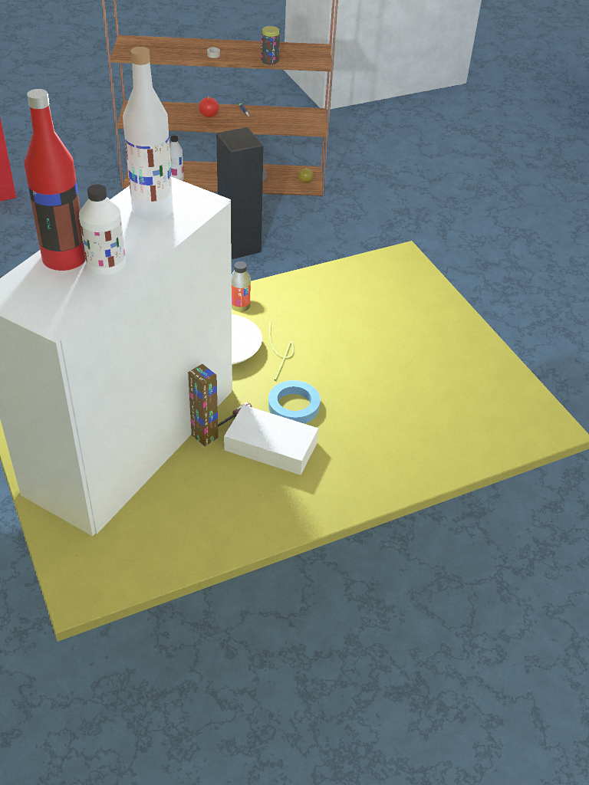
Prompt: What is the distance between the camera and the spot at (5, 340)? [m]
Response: 1.51 m.

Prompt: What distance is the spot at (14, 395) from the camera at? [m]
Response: 1.60 m.

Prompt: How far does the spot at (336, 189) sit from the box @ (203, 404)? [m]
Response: 2.21 m.

